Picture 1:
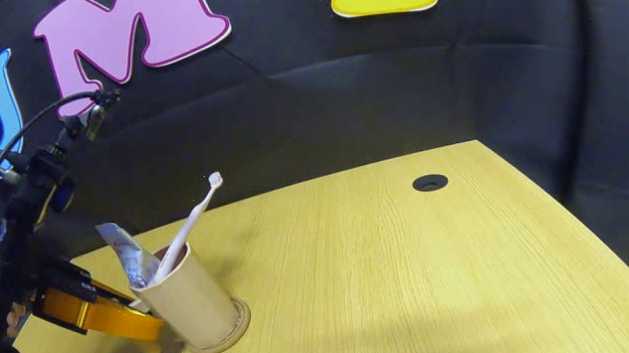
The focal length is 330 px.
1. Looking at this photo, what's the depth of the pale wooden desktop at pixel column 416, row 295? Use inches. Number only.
10
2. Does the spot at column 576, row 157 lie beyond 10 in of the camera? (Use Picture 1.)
yes
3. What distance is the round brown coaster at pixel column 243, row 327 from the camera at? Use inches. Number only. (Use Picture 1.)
12
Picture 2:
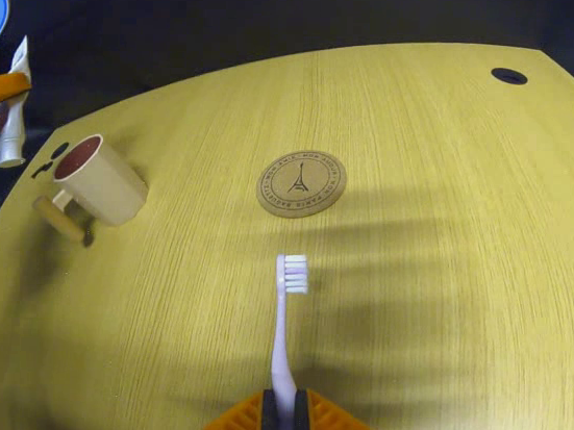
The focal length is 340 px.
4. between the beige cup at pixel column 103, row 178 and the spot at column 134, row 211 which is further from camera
spot at column 134, row 211
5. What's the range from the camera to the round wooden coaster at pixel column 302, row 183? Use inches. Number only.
13
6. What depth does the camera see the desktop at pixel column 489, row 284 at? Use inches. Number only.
9
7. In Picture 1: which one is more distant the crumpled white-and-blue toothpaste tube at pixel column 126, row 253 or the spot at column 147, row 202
spot at column 147, row 202
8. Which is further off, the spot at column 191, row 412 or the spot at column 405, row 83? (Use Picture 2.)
spot at column 405, row 83
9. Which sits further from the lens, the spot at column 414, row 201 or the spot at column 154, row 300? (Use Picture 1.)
spot at column 414, row 201
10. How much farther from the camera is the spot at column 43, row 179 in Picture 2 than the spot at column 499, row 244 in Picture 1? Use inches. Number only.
11
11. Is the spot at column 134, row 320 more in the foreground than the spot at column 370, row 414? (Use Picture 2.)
no
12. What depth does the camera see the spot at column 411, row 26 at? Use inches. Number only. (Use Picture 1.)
18
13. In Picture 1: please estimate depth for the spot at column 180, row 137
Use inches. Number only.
22
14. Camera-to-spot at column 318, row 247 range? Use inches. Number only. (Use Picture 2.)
11
